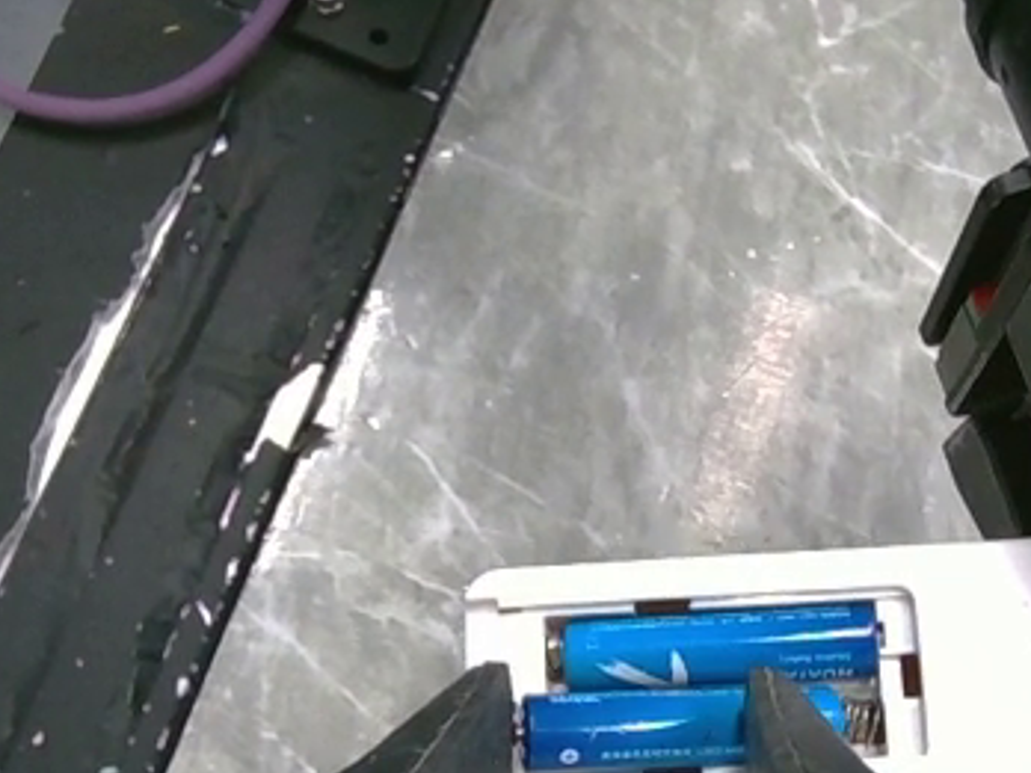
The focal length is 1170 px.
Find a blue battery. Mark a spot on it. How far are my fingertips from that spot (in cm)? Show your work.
Where the fingertips would meet: at (623, 704), depth ≈ 14.9 cm
Blue battery: at (810, 641), depth ≈ 15.5 cm
Ahead = object depth - fingertip depth = 15.5 - 14.9 = 0.6 cm
Right of the fingertips ≈ 2.5 cm
Down from the fingertips ≈ -0.8 cm
Distance = √(ahead² + right² + down²) = √(0.6² + 2.5² + (-0.8)²) = 2.7 cm
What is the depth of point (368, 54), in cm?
39.0
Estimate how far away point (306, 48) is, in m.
0.391
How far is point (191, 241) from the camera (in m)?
0.374
